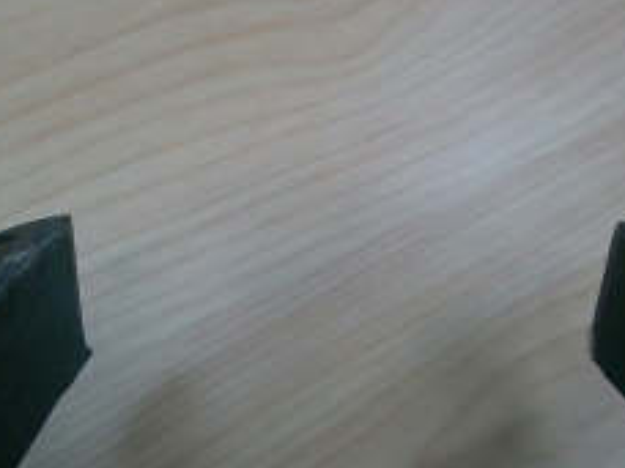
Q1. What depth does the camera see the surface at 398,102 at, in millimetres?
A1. About 145 millimetres from the camera.

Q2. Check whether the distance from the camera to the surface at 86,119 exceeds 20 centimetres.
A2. no

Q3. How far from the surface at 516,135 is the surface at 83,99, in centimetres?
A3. Best guess: 10.5 centimetres.

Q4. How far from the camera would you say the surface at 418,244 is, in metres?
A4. Around 0.127 metres.

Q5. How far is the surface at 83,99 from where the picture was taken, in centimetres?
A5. That's 14.5 centimetres.

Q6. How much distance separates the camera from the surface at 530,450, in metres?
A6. It's roughly 0.108 metres from the lens.

